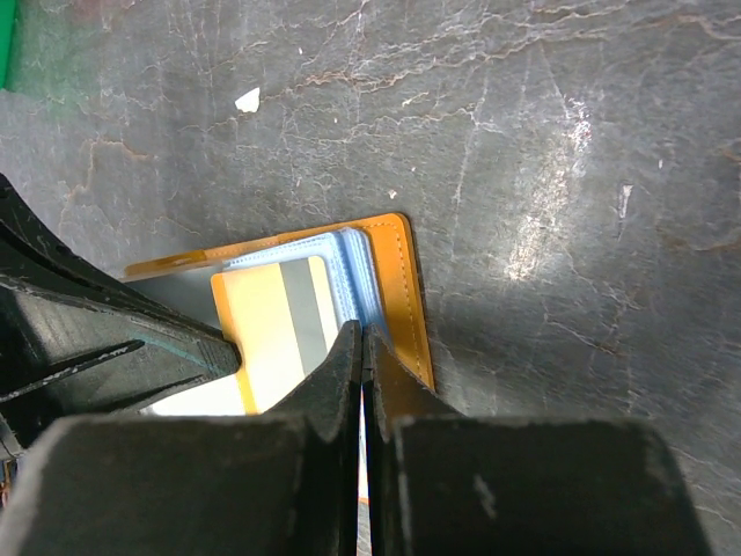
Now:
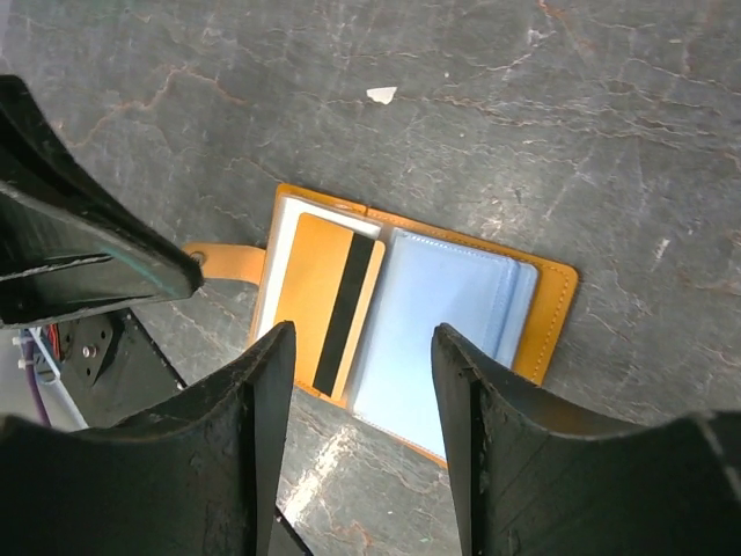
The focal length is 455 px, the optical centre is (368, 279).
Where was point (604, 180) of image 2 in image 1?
[514, 121]
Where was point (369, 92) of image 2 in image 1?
[238, 103]
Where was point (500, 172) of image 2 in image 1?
[388, 153]
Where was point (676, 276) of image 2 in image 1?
[659, 239]
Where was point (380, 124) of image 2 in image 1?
[257, 137]
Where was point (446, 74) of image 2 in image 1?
[300, 51]
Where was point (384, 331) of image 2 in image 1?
hidden
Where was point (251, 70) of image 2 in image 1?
[142, 119]
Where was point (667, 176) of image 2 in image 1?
[600, 87]
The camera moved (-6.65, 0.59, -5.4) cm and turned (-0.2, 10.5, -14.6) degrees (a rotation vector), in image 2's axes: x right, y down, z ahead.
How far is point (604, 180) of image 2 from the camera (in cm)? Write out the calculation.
Match in image 1: (514, 121)
Lens distortion: small
With the camera's turn undone = (514, 121) rotated by (0.2, -10.5, 14.6) degrees = (460, 156)
Disparity in x = 460 - 604 = -144 px
Pixels from centre = 460 - 368 = 92 px
Depth = (focal length * move right - pixels from centre * move ahead) / disparity = (455 * (-6.65) - 92 * (-5.4)) / (-144) = (-3025.75 - (-496.8)) / (-144) = -2528.95 / (-144) = 17.6 cm
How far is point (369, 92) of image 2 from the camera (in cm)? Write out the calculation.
Match in image 1: (238, 103)
Lens distortion: small
With the camera's turn undone = (238, 103) rotated by (0.2, -10.5, 14.6) degrees = (196, 50)
Disparity in x = 196 - 369 = -173 px
Pixels from centre = 196 - 368 = -172 px
Depth = (focal length * move right - pixels from centre * move ahead) / disparity = (455 * (-6.65) - (-172) * (-5.4)) / (-173) = (-3025.75 - 928.8) / (-173) = -3954.55 / (-173) = 22.9 cm
